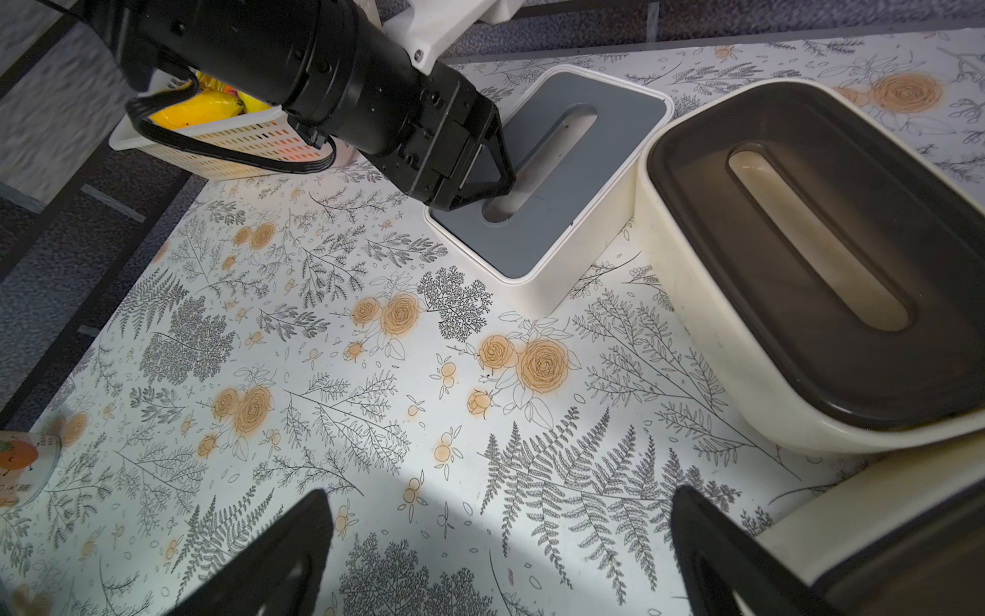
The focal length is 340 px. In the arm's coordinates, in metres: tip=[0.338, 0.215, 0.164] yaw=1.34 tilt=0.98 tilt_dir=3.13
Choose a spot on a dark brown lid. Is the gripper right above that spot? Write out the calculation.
Dark brown lid: at (799, 256)
Where the gripper would land: (572, 505)
Offset right in the image: about 0.132 m
Offset up in the image: about 0.104 m
Image right, in the arm's axes = (cos(yaw), sin(yaw)) = (cos(1.34), sin(1.34)) = (0.229, 0.973)
Image up, in the arm's axes = (-sin(yaw), cos(yaw)) = (-0.973, 0.229)
Move = offset right * image right + offset up * image up = 0.132 * (0.229, 0.973) + 0.104 * (-0.973, 0.229) = (-0.071, 0.152) m
Target = tip + move = (0.338, 0.215) + (-0.071, 0.152) = (0.267, 0.367) m
Length of the move = sqrt((-0.071)^2 + 0.152^2) = 0.168 m
Lined up (within 0.02 m)? 0.168 >= 0.02, so no
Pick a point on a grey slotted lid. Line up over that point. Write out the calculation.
Grey slotted lid: at (575, 176)
Where the gripper would land: (572, 505)
Offset right in the image: about 0.029 m
Offset up in the image: about 0.196 m
Image right, in the arm's axes = (cos(yaw), sin(yaw)) = (cos(1.34), sin(1.34)) = (0.229, 0.973)
Image up, in the arm's axes = (-sin(yaw), cos(yaw)) = (-0.973, 0.229)
Move = offset right * image right + offset up * image up = 0.029 * (0.229, 0.973) + 0.196 * (-0.973, 0.229) = (-0.184, 0.073) m
Target = tip + move = (0.338, 0.215) + (-0.184, 0.073) = (0.154, 0.288) m
Length of the move = sqrt((-0.184)^2 + 0.073^2) = 0.198 m
Lined up already (within 0.02 m)? 0.198 >= 0.02, so no
